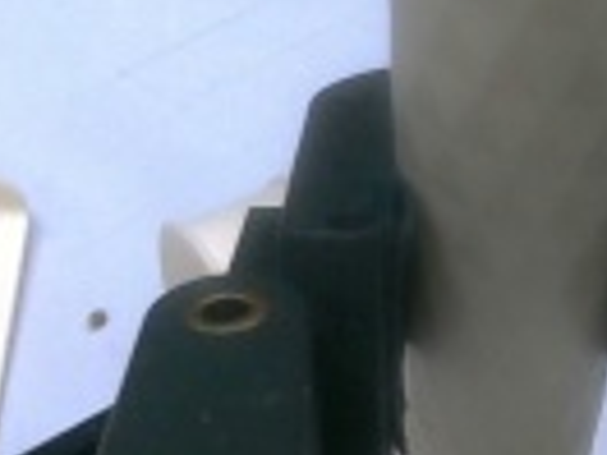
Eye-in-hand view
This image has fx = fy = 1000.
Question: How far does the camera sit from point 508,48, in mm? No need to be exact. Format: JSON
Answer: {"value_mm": 70}

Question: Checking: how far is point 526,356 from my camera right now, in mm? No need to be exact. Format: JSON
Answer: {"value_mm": 91}

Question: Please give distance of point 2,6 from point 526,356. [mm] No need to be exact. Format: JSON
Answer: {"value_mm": 337}

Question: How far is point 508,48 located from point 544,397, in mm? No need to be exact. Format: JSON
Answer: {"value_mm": 39}

